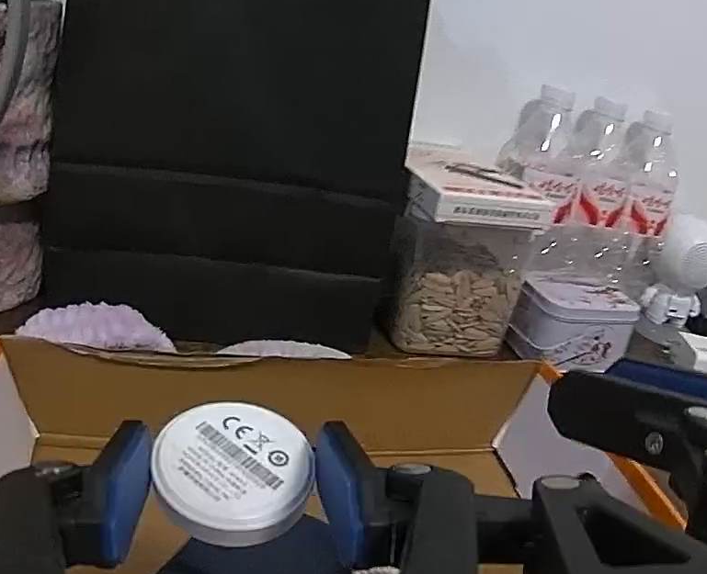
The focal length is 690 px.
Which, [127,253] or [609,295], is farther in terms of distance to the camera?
[609,295]

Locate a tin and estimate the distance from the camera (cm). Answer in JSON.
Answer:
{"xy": [574, 322], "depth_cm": 55.0}

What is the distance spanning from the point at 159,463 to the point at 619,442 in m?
0.107

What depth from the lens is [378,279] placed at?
0.518 metres

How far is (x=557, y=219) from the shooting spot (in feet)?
1.981

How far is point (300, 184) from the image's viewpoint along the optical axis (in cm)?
48.2

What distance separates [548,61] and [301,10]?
0.273 meters

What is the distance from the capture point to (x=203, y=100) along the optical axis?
0.448 meters

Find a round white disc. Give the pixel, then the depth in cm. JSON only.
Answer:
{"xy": [231, 478], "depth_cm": 13.4}

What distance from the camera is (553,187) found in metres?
0.594

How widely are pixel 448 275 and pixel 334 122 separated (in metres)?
0.148

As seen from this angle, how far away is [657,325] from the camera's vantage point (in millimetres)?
678

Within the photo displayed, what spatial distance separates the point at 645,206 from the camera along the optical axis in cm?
62.2

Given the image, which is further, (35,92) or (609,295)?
(609,295)

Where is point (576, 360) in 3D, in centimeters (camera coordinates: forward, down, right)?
(56.5, 6.2, 19.4)

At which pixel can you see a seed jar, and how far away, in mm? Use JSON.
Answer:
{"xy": [459, 293], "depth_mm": 533}

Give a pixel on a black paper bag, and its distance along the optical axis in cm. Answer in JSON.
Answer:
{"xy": [243, 128], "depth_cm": 46.0}

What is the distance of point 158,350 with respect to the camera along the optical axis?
355 millimetres

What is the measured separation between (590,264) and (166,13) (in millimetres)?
442

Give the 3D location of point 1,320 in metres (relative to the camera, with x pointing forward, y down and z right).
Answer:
(0.467, 0.026, -0.264)

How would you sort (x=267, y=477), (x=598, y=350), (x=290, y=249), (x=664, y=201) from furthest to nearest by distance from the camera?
(x=664, y=201) → (x=598, y=350) → (x=290, y=249) → (x=267, y=477)

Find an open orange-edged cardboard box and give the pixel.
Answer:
[270,396]
